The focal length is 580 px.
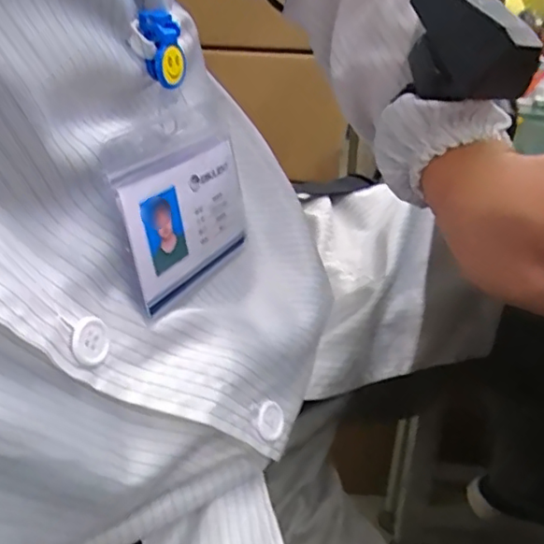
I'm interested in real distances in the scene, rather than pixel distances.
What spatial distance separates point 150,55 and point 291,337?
15.7cm

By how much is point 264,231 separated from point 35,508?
209 millimetres

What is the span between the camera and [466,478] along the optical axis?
3.206ft

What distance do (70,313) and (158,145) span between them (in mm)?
85

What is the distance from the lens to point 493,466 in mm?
827

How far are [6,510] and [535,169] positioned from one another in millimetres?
253

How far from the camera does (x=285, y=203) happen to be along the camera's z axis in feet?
1.301

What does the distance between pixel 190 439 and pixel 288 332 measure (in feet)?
0.263

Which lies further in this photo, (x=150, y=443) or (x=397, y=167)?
(x=397, y=167)

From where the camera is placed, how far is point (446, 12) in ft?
0.892

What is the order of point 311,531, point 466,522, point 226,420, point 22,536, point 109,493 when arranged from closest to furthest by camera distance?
1. point 22,536
2. point 109,493
3. point 226,420
4. point 311,531
5. point 466,522

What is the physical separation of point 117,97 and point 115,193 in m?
0.042

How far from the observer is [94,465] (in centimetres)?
23.5

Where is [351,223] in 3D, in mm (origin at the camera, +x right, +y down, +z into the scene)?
(72, -43, 522)

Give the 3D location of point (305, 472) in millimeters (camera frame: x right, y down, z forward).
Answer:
(20, 123, 358)

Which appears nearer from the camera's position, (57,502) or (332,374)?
(57,502)

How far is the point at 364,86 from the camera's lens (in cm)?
33.2

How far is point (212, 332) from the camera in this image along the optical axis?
0.284m

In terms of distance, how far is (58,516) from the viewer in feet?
0.747

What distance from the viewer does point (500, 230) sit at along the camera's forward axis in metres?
0.249

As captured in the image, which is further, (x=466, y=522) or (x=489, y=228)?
(x=466, y=522)

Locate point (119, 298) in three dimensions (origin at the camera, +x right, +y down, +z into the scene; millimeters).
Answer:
(-67, 12, 255)

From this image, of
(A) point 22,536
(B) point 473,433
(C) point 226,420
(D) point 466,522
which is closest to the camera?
(A) point 22,536
